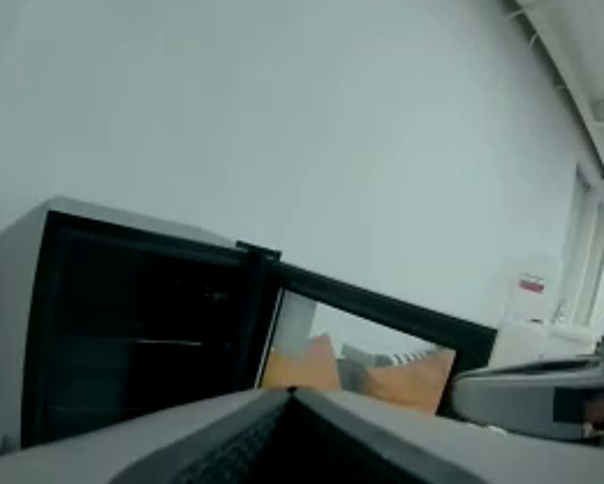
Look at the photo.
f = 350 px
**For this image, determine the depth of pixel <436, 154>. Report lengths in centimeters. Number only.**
149.6

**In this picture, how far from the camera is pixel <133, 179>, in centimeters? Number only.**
79.0

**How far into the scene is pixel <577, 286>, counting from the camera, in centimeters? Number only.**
402.0

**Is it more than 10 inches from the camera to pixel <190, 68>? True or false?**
true

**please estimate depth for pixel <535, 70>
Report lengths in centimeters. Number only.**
209.7

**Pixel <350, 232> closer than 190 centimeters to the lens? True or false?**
true

